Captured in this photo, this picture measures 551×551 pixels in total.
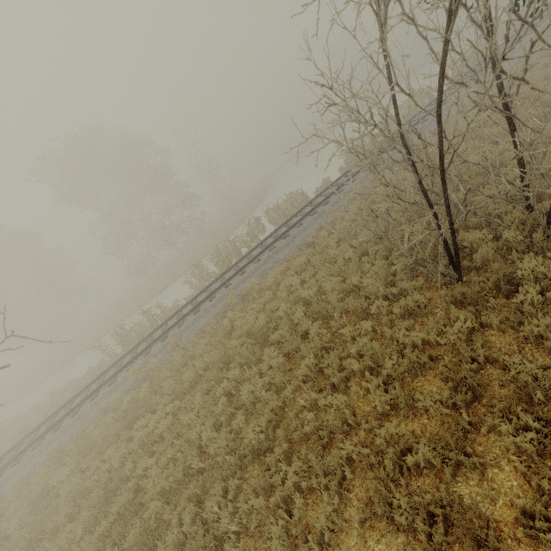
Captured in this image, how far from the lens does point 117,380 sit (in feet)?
41.7

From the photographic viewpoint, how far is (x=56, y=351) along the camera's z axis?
112ft

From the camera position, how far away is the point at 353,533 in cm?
382

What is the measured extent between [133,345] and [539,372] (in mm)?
17538

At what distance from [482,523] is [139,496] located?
726cm

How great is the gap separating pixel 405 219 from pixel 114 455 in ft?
40.3

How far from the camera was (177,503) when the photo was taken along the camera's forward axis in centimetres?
602

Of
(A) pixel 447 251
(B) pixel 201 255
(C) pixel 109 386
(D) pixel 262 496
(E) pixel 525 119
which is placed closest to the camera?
(D) pixel 262 496

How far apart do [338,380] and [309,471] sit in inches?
70.2

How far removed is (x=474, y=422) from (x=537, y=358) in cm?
149

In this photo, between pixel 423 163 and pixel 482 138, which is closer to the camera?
pixel 423 163

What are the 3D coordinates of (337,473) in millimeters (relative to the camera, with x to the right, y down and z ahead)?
(990, 3191, 4430)

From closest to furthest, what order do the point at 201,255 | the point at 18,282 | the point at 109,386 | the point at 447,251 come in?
the point at 447,251
the point at 109,386
the point at 201,255
the point at 18,282

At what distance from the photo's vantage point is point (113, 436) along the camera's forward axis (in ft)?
32.8

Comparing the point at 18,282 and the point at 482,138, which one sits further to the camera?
the point at 18,282

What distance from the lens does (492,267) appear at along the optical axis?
19.2 ft

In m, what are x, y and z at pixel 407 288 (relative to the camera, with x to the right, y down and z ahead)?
(3.15, 0.32, 6.56)

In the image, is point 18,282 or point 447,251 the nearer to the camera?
point 447,251

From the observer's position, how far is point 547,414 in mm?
3541

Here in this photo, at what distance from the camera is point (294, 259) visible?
11.8 metres

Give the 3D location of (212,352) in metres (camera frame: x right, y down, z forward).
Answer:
(-2.29, 2.79, 9.97)

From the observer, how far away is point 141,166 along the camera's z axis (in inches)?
1130

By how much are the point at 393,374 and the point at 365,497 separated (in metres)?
2.05
